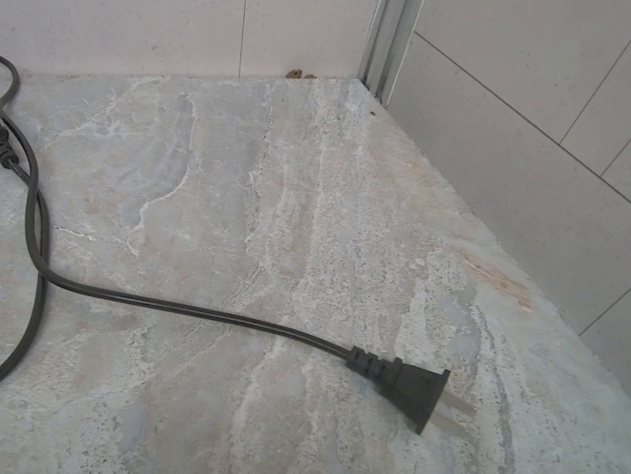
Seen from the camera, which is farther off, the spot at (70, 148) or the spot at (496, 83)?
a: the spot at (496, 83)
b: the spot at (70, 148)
a
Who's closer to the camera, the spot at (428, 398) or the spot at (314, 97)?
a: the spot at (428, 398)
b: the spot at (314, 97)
a
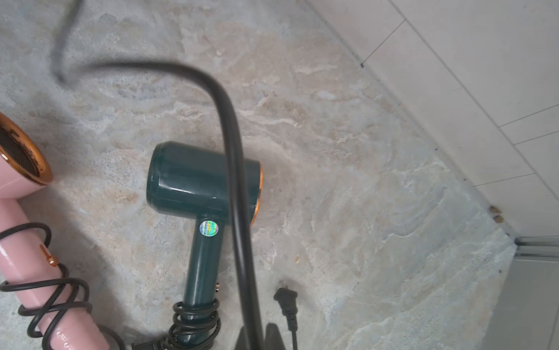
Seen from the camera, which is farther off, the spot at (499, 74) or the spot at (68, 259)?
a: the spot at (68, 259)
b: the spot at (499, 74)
b
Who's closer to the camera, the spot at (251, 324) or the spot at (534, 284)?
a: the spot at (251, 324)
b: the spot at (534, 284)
a
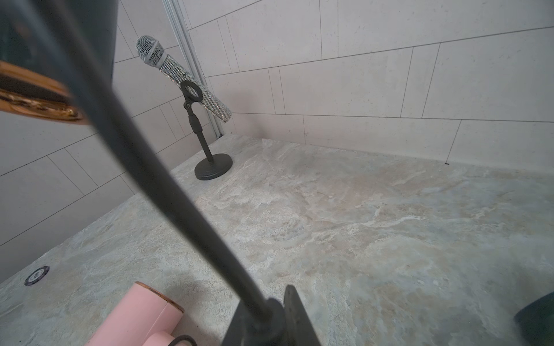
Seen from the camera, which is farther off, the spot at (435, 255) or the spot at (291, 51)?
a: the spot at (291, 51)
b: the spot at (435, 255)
a
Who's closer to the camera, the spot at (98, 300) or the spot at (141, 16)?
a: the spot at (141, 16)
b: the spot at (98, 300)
b
